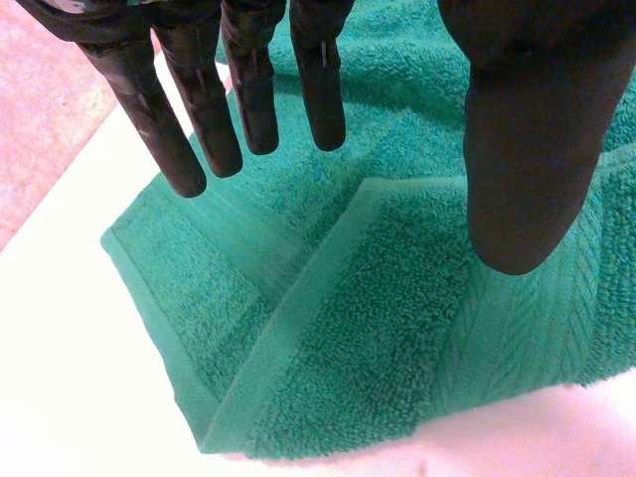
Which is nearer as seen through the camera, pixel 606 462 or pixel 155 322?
pixel 606 462

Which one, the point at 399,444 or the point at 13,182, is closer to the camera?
the point at 399,444

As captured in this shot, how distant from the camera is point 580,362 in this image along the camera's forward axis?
0.117m

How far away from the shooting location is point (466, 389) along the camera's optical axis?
129 mm

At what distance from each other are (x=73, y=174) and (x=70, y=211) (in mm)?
89

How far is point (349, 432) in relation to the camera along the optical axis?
141mm

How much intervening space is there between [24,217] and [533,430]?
630mm

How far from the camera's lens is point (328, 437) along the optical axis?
144 mm

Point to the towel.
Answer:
(368,329)

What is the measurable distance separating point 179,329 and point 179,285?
0.030m

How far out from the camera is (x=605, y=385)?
0.367ft

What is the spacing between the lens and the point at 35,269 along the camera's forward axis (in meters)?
0.426

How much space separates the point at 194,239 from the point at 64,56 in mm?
440

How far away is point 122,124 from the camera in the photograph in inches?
20.49

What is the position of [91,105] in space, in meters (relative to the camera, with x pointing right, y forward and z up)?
(-0.321, 0.547, 0.193)

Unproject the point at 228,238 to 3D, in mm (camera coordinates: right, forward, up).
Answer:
(-54, 233, 2)

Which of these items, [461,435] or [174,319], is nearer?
[461,435]

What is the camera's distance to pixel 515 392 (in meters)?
0.122
